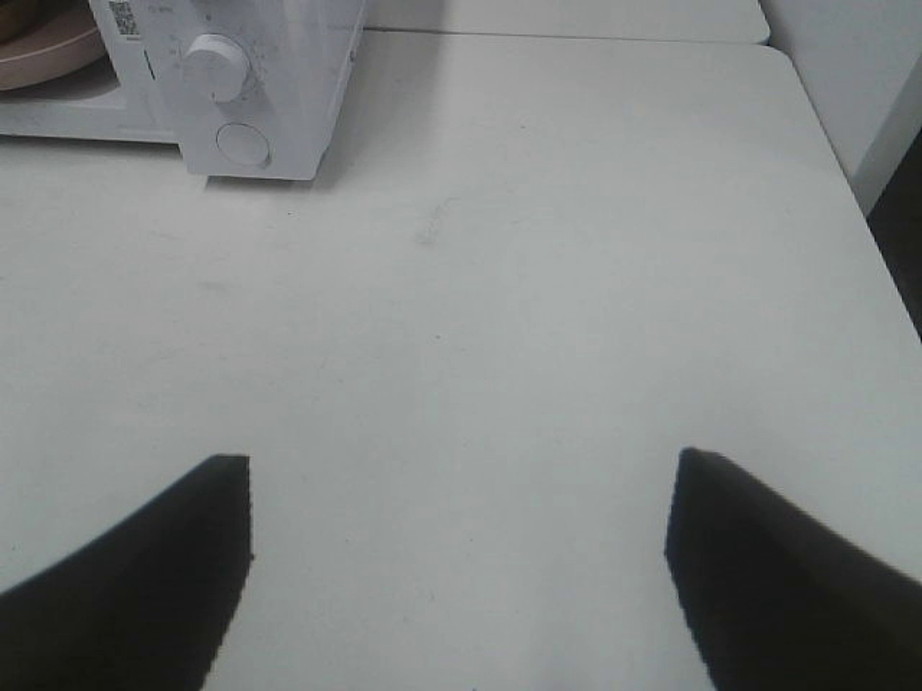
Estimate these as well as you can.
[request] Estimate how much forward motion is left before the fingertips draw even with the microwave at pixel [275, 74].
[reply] About 38.1 centimeters.
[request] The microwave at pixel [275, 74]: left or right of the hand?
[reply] Left.
